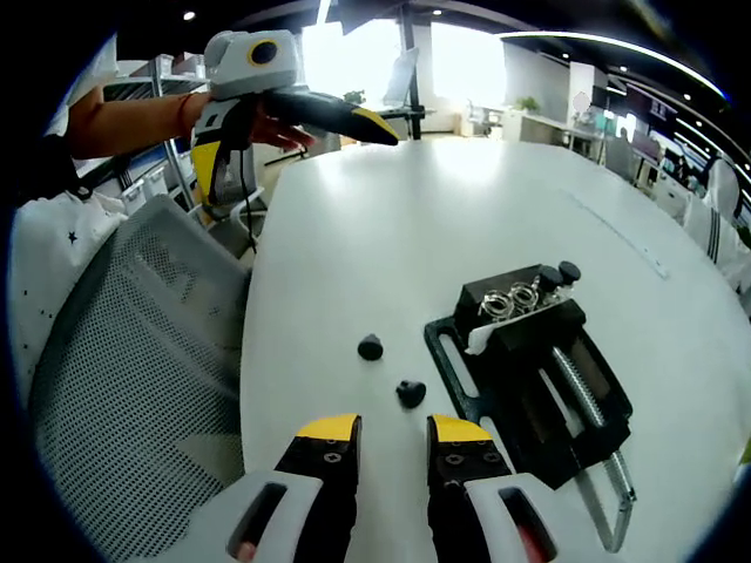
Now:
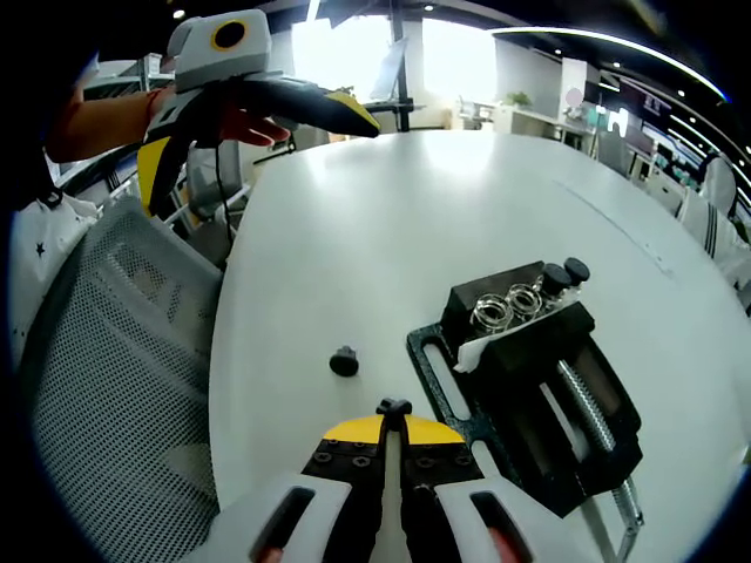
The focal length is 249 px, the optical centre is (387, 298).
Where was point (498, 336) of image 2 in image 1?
[501, 324]
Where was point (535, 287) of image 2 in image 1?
[533, 286]
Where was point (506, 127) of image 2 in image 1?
[515, 132]
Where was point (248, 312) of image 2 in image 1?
[277, 304]
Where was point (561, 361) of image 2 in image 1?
[555, 348]
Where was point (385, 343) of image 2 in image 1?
[405, 330]
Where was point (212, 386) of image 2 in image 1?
[244, 370]
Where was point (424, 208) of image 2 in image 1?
[437, 214]
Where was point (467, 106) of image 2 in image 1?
[477, 110]
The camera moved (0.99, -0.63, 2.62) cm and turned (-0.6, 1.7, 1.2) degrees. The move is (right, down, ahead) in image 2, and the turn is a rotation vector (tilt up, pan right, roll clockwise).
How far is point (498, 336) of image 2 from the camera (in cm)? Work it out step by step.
Match in image 1: (501, 324)
Lens distortion: too large to triangulate
Depth by eye ≈ 11.3 cm
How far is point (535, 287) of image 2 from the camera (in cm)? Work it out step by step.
Match in image 1: (533, 286)
Lens distortion: too large to triangulate
Depth by eye ≈ 12.6 cm
